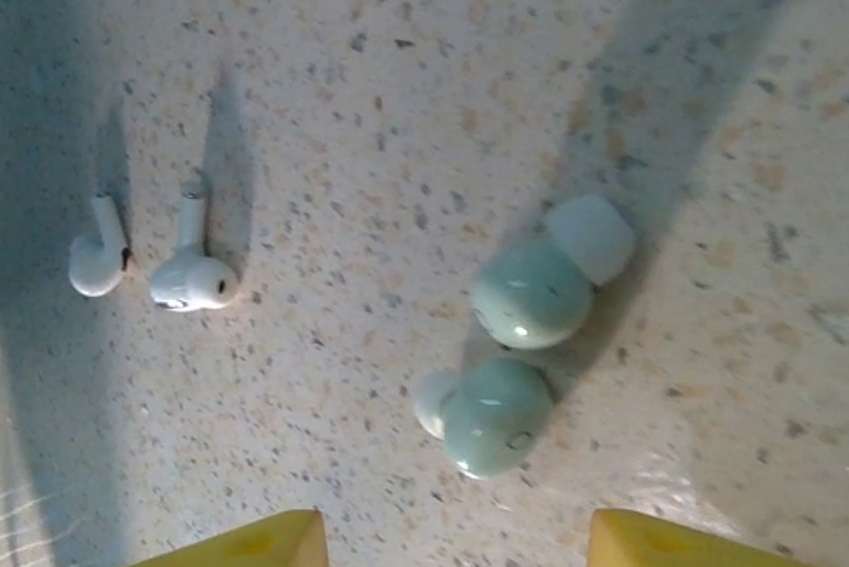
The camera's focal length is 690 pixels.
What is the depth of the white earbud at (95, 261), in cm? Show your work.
Actual size ≈ 2.7 cm
Edges: (81, 293), (118, 214)
Size in the image = √((118 − 81)² + (293 − 214)²) = 87 px
Depth = focal length × actual size ÷ size in the image = 690 × 2.7 ÷ 87 = 21.4 cm
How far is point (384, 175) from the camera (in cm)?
12.7
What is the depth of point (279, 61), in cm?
14.1
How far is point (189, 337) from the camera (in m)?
0.20
